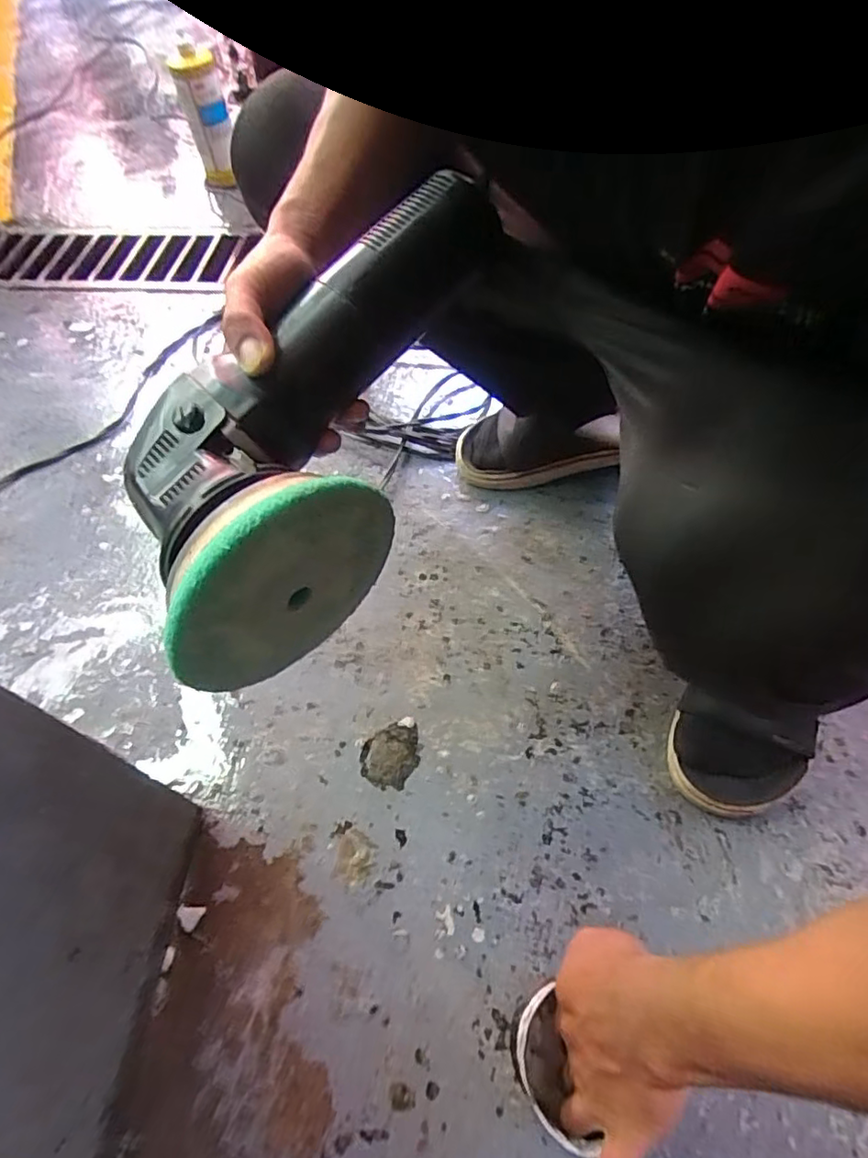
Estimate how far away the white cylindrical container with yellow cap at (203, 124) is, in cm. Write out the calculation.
Edges: (184, 42), (227, 189)
Real span ≈ 29.5 cm
Apparent span = √((227 - 184)² + (189 - 42)²) = 153 px
Focal length ≈ 590 px
Distance = focal length × real span / apparent span = 590 × 29.5 / 153 = 113.8 cm
